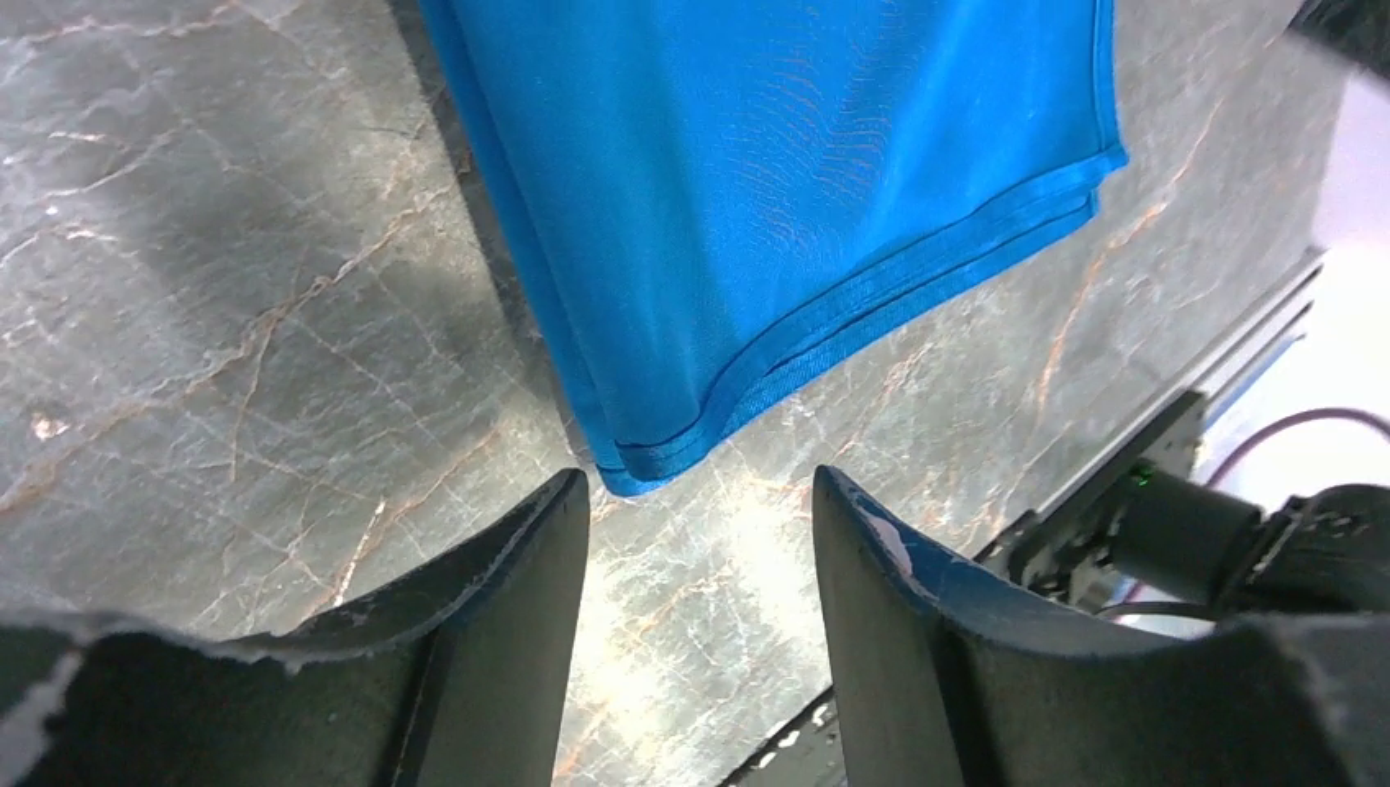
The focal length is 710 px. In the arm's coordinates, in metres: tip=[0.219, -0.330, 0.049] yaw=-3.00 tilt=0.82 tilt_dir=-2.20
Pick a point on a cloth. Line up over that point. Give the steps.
Cloth: at (774, 168)
Spot straight below the gripper: (627, 442)
Error right in the picture ≈ 0.050 m
Error up in the picture ≈ 0.063 m
Picture right, in the arm's axes = (cos(yaw), sin(yaw)) = (cos(-3.00), sin(-3.00)) = (-0.990, -0.141)
Picture up, in the arm's axes = (-sin(yaw), cos(yaw)) = (0.141, -0.990)
Move = error right × picture right + error up × picture up = 0.050 × (-0.990, -0.141) + 0.063 × (0.141, -0.990) = (-0.041, -0.069) m
New position = tip + move = (0.219, -0.330) + (-0.041, -0.069) = (0.178, -0.399) m
Length of the move = √((-0.041)² + (-0.069)²) = 0.080 m
Lined up to begin with (within 0.02 m)? 0.080 ≥ 0.02, so no
